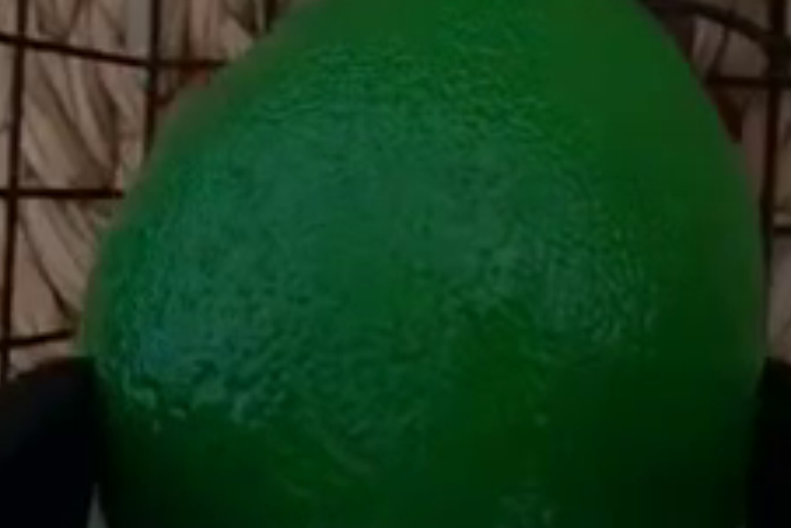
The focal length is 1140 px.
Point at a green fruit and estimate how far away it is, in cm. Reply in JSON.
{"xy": [421, 309], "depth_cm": 8.8}
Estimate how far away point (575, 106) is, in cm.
9.4
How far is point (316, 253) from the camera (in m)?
0.09
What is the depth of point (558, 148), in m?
0.09
